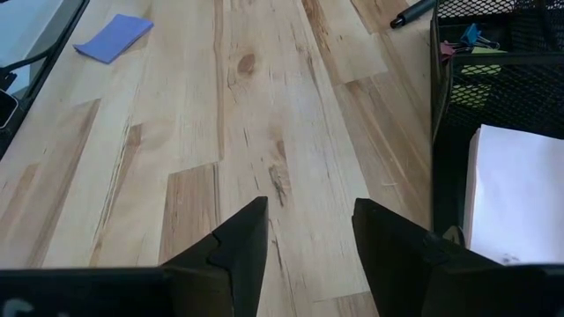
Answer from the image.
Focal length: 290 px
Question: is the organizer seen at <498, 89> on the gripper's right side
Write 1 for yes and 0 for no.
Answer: 1

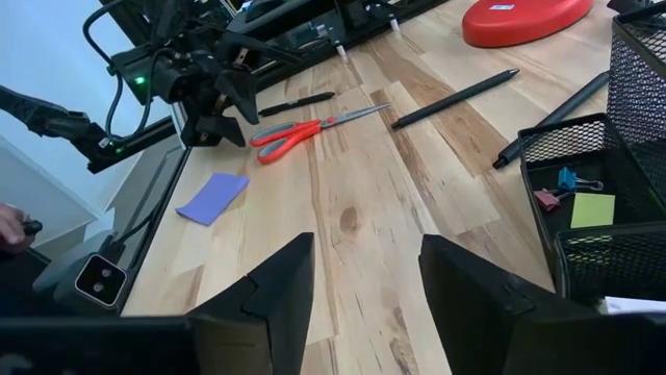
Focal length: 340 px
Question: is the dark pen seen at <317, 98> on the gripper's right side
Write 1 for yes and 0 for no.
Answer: 0

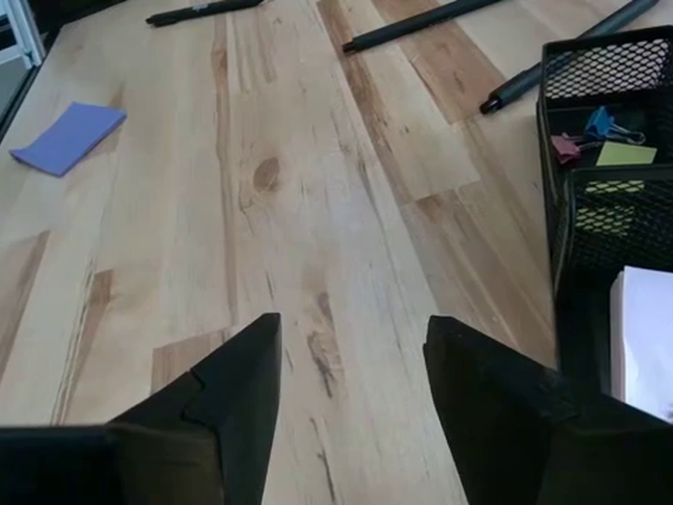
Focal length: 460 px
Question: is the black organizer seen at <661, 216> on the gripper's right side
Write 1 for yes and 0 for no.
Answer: 1

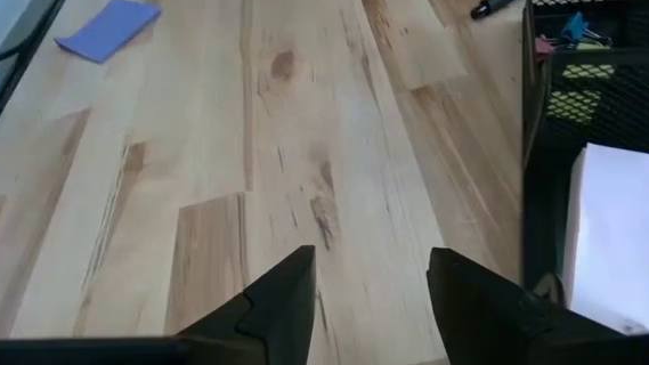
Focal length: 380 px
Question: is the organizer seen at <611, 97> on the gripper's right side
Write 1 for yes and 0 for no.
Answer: 1

